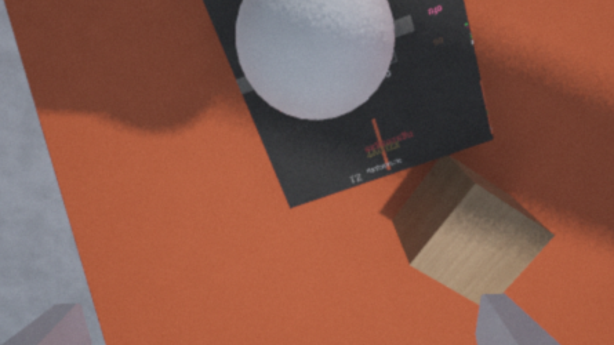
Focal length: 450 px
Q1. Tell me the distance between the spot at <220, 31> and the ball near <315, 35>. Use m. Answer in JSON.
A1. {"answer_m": 0.081}

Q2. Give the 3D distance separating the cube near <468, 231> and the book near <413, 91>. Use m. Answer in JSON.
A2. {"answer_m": 0.077}

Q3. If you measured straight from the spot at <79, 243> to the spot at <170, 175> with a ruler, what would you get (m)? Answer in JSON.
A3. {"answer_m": 0.074}

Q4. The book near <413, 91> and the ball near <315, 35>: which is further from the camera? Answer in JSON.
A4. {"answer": "book"}

